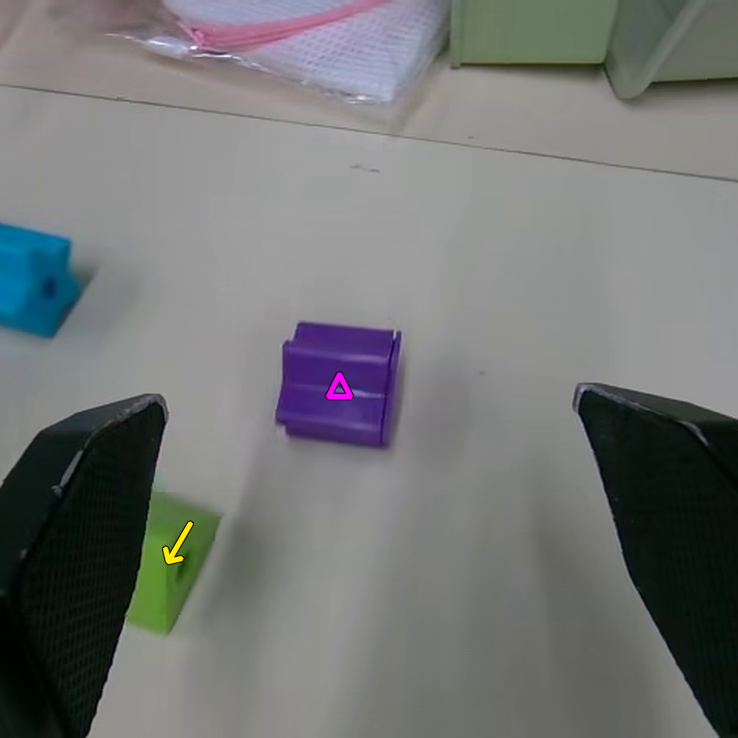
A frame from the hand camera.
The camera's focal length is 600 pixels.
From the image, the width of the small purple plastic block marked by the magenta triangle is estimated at 0.031 metres.
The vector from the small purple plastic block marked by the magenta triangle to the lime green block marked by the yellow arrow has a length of 0.061 metres.
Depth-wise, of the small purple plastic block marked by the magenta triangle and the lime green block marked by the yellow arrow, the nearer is the lime green block.
